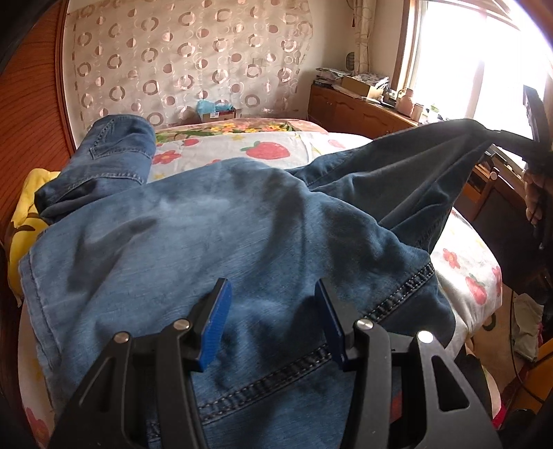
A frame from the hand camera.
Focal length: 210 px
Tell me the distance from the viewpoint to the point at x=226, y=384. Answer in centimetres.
About 8.1 centimetres.

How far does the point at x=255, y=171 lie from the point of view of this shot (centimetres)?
About 21.5 centimetres.

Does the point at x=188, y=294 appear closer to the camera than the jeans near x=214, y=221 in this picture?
Yes.

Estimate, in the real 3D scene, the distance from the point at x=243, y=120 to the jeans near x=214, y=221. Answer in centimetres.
About 140.3 centimetres.

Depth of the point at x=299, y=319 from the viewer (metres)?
About 0.107 metres.

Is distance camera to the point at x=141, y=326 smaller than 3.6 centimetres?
No.

